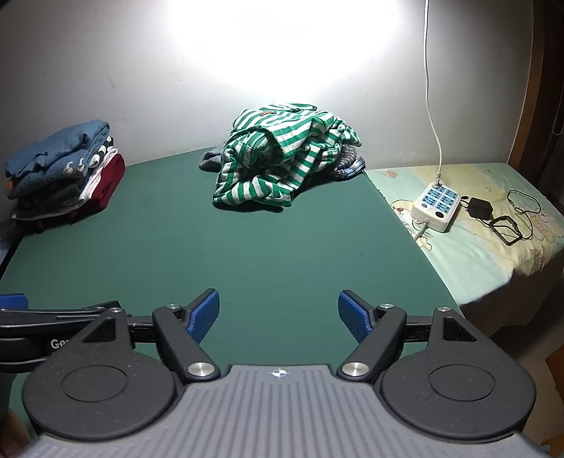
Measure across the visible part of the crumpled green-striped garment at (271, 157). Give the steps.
Actual size ≈ 31.4 cm
Edges: (210, 169), (360, 140)
Size in the image = √((360 − 210)² + (169 − 140)²) = 153 px
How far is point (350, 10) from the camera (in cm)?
44.2
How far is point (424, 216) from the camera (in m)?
0.533
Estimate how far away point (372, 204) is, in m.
0.407
